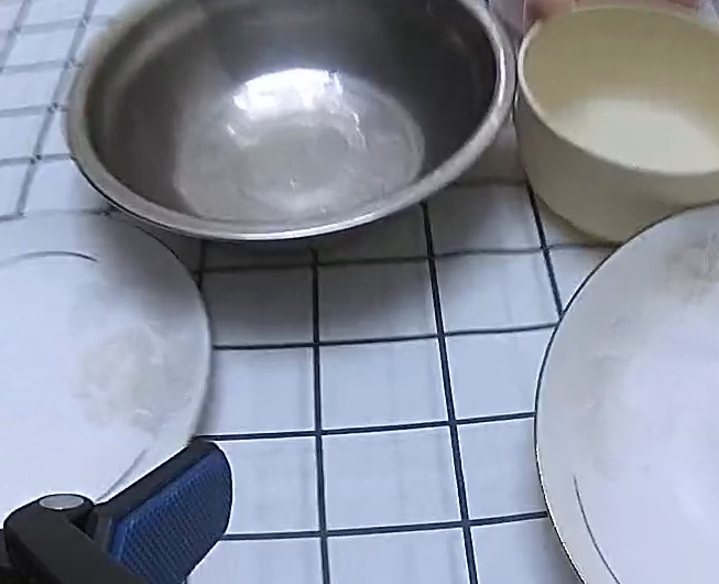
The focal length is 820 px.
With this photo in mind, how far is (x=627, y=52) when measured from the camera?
34.5cm

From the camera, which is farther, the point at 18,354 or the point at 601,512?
the point at 18,354

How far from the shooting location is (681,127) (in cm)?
35.4

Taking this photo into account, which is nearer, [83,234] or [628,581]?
[628,581]

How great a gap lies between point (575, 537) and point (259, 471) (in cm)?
10.9

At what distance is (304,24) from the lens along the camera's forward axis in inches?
15.18

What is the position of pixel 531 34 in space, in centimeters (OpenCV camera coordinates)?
(6.9, -10.7, 32.4)

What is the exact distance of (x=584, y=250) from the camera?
326 mm

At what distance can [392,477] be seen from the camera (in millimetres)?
274

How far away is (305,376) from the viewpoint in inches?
11.82

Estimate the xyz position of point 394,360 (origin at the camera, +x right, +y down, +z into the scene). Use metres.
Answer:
(0.013, 0.025, 0.302)

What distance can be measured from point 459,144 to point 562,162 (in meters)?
0.05

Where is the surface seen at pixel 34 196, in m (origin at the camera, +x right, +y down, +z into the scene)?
(-0.155, -0.043, 0.367)

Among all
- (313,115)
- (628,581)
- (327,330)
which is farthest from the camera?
(313,115)

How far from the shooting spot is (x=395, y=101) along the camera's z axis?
1.247 ft

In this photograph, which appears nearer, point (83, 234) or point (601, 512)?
point (601, 512)

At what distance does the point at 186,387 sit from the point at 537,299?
0.448 ft

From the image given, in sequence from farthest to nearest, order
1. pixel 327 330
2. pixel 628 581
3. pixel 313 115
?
pixel 313 115 > pixel 327 330 > pixel 628 581

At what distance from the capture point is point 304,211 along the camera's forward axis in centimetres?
34.8

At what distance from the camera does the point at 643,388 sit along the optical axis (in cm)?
28.5

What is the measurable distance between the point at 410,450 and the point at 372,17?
21.0cm

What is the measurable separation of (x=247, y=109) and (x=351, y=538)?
0.710 feet

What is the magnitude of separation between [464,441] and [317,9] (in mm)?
221
